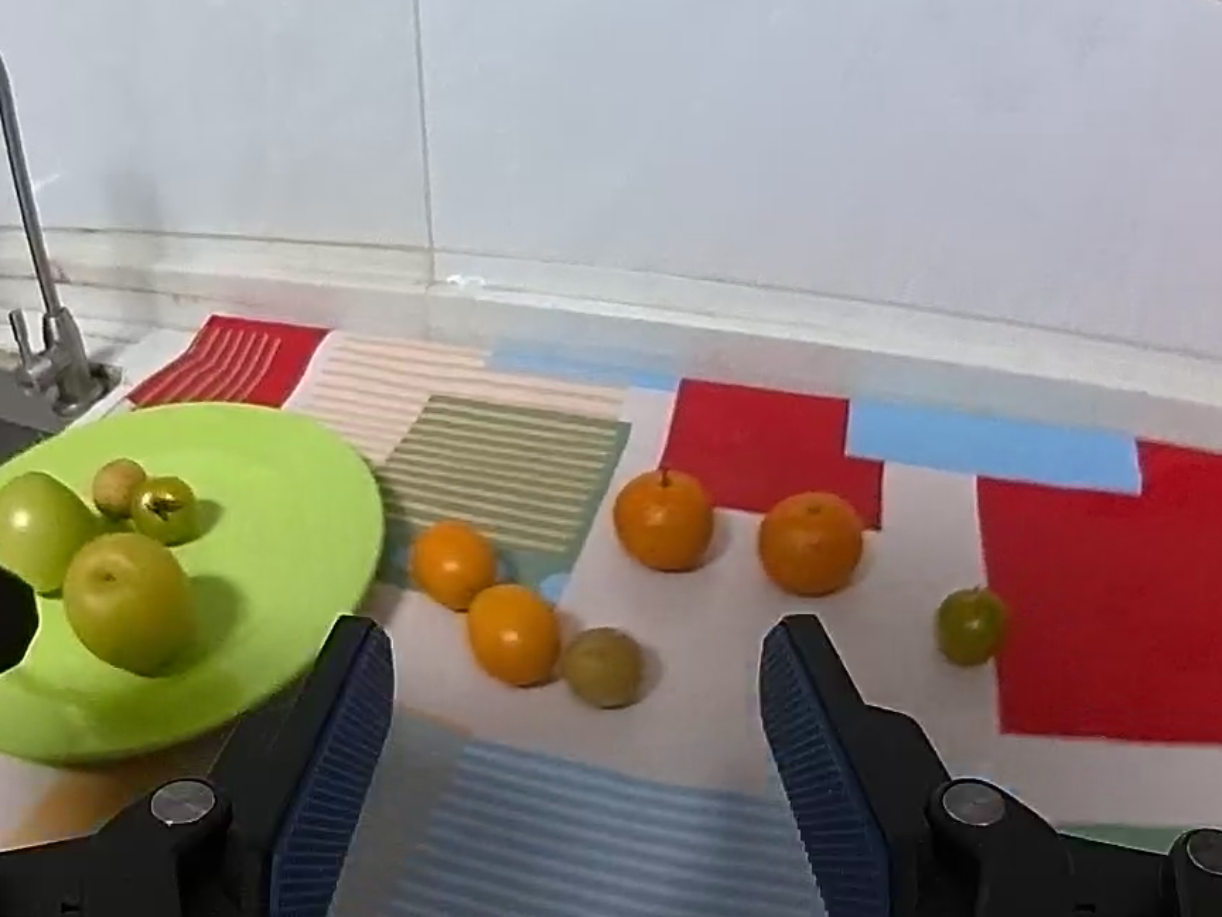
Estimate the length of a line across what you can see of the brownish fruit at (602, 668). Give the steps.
Actual size ≈ 2.8 cm
Edge pixels: (562, 672), (647, 664)
Apparent size = sqrt((647 - 562)^2 + (672 - 664)^2) = 85 px
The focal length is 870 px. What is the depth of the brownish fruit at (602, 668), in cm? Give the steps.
Depth = focal length * actual size / apparent size = 870 * 2.8 / 85 = 28.7 cm
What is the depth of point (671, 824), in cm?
24.6
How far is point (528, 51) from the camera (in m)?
0.406
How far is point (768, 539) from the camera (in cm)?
33.1
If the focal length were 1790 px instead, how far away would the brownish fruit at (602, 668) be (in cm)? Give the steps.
Depth = focal length * actual size / apparent size = 1790 * 2.8 / 85 = 59.0 cm
